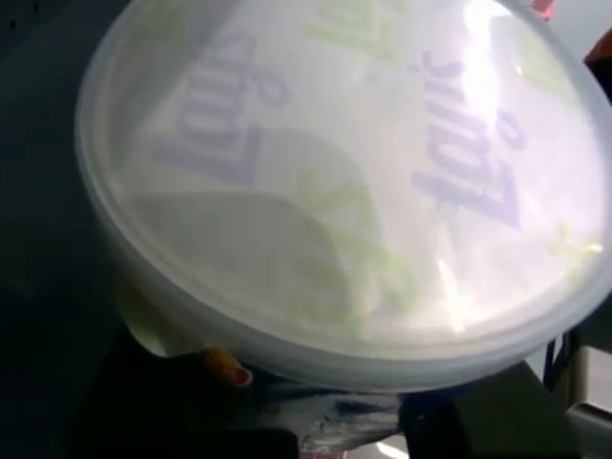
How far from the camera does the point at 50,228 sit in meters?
0.253

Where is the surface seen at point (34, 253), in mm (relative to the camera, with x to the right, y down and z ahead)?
(-147, 13, 244)

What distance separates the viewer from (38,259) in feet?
0.797

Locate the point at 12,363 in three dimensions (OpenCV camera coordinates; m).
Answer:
(-0.141, 0.065, 0.216)

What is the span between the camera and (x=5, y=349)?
8.59 inches

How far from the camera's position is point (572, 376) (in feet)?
1.304

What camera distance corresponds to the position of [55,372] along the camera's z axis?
21.9 centimetres

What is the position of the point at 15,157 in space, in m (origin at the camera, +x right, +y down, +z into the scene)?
(-0.176, -0.044, 0.272)

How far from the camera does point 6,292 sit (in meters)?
0.231

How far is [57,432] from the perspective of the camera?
0.679 ft

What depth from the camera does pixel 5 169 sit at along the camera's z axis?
26.6 cm

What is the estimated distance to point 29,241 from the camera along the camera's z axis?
247 millimetres
